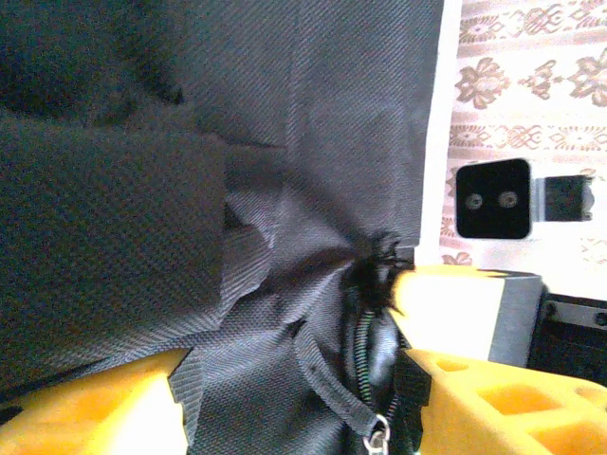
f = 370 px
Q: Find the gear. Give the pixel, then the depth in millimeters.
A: This photo doesn't show any gear.
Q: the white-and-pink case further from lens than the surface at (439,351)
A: I don't see any white-and-pink case in this image.
